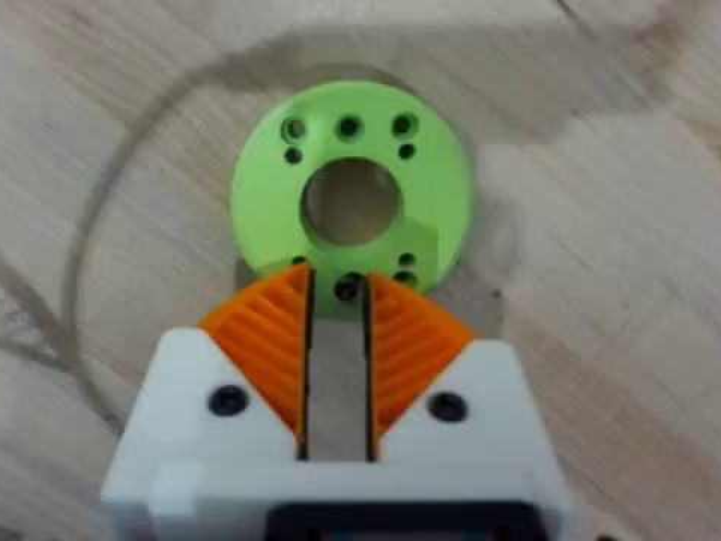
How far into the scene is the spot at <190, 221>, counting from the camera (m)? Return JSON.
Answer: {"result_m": 0.216}
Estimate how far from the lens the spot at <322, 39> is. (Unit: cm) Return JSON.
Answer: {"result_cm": 19.7}
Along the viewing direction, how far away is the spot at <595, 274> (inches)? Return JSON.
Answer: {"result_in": 9.1}
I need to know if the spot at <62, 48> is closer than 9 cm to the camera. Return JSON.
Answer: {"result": false}
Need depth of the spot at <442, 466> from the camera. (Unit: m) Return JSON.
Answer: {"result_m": 0.116}
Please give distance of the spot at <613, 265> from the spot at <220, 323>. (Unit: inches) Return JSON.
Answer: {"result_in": 6.3}
